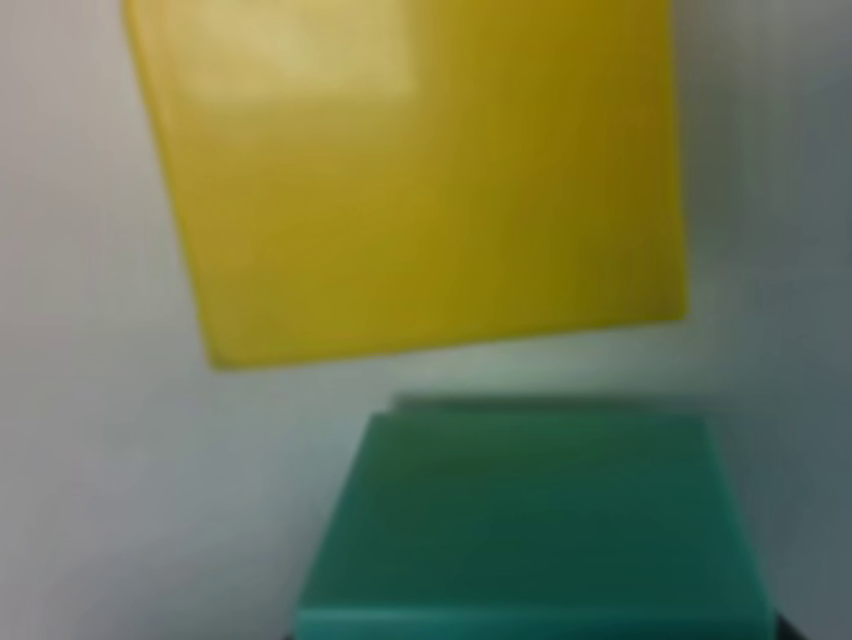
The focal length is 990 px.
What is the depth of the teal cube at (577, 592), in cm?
8.8
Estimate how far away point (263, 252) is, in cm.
8.6
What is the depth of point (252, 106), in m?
0.082
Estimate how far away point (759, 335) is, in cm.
12.2
